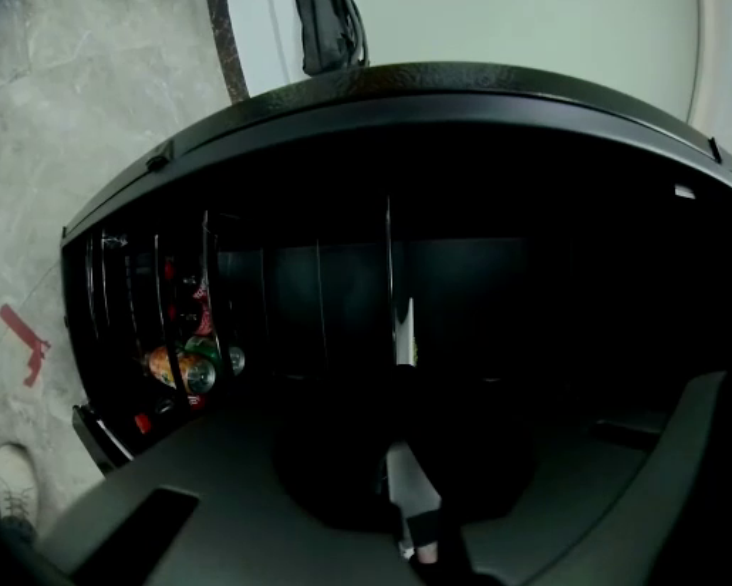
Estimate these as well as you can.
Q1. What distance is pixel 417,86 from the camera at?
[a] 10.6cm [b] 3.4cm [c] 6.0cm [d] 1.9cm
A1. c

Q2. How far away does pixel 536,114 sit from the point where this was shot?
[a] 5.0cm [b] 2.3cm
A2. a

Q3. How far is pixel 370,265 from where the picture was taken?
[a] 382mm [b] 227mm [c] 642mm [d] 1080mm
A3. a

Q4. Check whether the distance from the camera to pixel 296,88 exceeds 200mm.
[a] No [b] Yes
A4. a

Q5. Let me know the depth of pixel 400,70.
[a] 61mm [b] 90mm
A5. a

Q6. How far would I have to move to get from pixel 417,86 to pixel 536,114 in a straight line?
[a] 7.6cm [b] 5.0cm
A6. b

